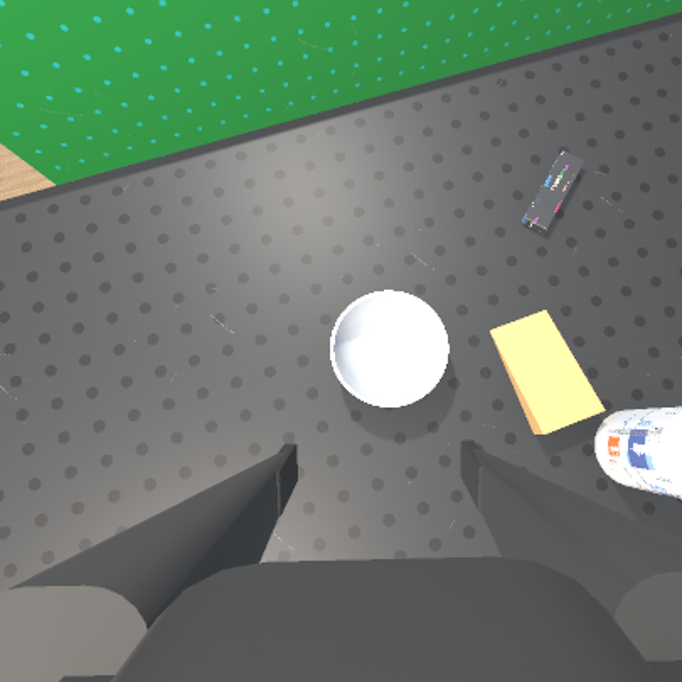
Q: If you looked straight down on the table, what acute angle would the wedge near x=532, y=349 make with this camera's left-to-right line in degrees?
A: 71°
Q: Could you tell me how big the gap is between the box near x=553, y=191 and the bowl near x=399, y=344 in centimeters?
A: 14 cm
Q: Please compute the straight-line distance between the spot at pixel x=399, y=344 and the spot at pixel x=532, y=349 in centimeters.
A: 12 cm
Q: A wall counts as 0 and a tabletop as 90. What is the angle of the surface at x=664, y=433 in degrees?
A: 0°
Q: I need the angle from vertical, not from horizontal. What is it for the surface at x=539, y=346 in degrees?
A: 78°
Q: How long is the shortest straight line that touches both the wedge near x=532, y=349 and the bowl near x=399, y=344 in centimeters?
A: 6 cm
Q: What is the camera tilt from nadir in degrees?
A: 13°
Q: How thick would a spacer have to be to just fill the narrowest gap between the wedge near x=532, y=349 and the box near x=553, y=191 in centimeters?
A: 8 cm
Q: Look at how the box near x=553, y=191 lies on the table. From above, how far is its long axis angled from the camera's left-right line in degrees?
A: 58°
